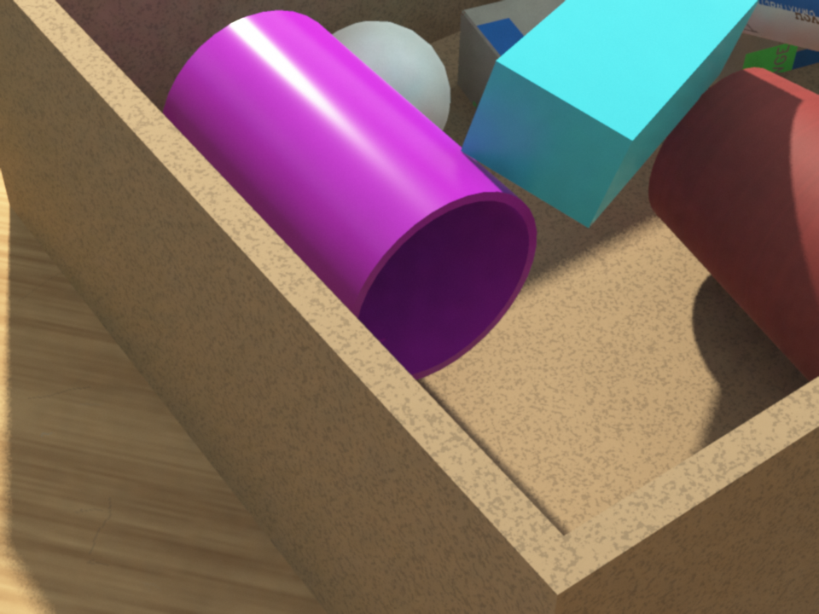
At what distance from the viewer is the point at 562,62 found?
0.391 m

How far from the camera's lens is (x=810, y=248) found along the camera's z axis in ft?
1.370

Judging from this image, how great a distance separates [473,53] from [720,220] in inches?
5.81

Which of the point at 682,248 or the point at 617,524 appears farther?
the point at 682,248

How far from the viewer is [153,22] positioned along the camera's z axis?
1.649 feet

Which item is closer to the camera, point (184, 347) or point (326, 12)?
point (184, 347)

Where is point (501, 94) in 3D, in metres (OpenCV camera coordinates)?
(0.025, -0.058, 0.387)

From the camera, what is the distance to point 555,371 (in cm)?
47.0

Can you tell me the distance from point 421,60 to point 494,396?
12.8 cm

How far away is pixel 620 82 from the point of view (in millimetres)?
392

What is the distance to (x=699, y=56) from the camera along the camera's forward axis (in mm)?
414

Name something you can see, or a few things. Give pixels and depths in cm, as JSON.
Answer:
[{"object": "mug", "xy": [357, 185], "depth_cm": 38.7}]

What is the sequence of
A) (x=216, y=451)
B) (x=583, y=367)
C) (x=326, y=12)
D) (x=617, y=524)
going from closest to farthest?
(x=617, y=524) < (x=216, y=451) < (x=583, y=367) < (x=326, y=12)

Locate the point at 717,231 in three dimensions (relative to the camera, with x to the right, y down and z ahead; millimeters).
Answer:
(97, -24, 447)

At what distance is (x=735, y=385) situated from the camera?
46.7cm

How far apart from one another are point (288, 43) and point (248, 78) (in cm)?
1.8

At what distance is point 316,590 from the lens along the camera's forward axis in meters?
0.407

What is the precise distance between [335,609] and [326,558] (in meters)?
0.021
